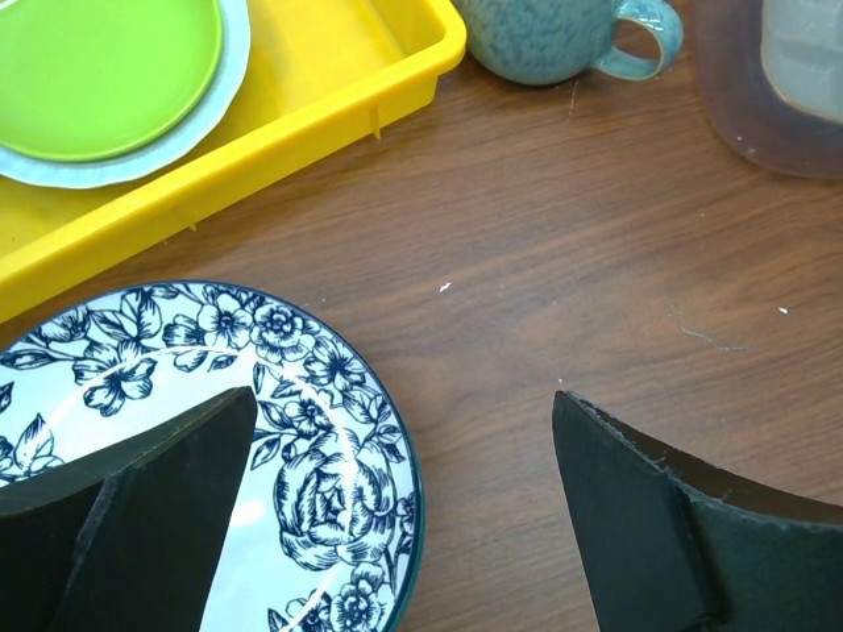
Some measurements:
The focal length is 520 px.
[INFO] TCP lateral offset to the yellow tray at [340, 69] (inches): 1.9 to the left
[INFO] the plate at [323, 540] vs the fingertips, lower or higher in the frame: lower
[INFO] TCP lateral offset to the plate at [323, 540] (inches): 1.7 to the left
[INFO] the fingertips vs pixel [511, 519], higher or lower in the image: higher
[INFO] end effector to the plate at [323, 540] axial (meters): 0.006
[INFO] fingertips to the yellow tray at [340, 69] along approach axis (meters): 0.265
